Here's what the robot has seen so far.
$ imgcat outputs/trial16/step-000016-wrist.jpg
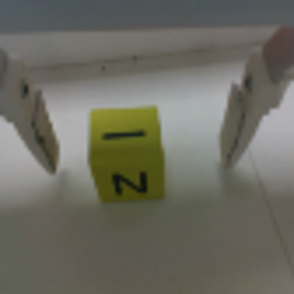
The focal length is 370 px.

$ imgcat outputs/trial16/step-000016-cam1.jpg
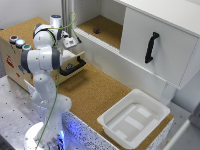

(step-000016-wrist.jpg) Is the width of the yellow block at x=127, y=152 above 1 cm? Yes.
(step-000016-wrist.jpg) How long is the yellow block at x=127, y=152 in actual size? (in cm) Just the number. 4.1
